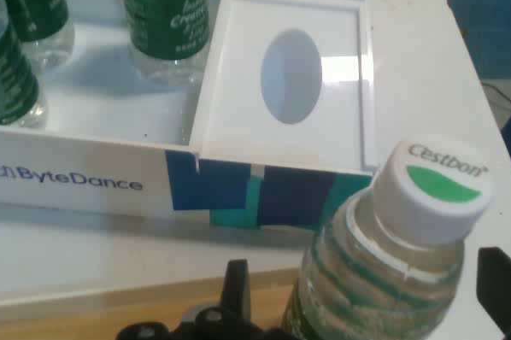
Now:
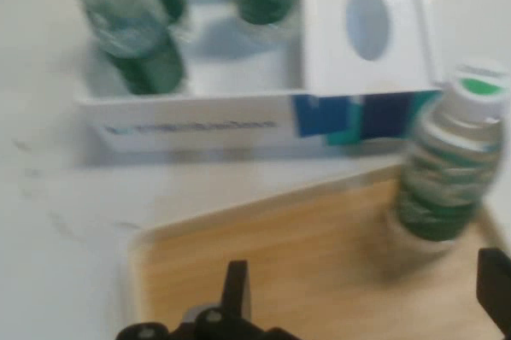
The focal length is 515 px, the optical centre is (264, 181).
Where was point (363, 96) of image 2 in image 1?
[265, 168]
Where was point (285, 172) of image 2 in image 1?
[145, 254]
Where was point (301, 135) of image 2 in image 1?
[175, 206]
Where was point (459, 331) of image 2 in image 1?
out of view
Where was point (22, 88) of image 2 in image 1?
out of view
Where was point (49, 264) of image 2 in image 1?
out of view
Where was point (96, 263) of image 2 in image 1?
out of view
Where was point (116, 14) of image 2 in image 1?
out of view
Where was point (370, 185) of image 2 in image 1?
[258, 290]
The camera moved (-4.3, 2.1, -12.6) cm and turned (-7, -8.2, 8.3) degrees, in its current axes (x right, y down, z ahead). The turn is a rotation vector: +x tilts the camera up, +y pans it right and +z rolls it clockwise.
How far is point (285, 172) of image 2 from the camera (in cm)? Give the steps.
Match in image 1: (145, 254)
Lens distortion: small
Corrected for the turn = (145, 254) rotated by (7, 8.2, -8.3) degrees = (228, 200)
Parallax in x = 228 - 285 = -57 px
Pixels from centre = 228 - 264 = -36 px
Depth = (focal length * move right - pixels from centre * move ahead) / parallax = (515 * (-4.3) - (-36) * (-12.6)) / (-57) = (-2214.5 - 453.6) / (-57) = -2668.1 / (-57) = 46.8 cm
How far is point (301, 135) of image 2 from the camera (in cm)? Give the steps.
Match in image 1: (175, 206)
Lens distortion: small
Corrected for the turn = (175, 206) rotated by (7, 8.2, -8.3) degrees = (249, 150)
Parallax in x = 249 - 301 = -52 px
Pixels from centre = 249 - 264 = -15 px
Depth = (focal length * move right - pixels from centre * move ahead) / parallax = (515 * (-4.3) - (-15) * (-12.6)) / (-52) = (-2214.5 - 189) / (-52) = -2403.5 / (-52) = 46.2 cm
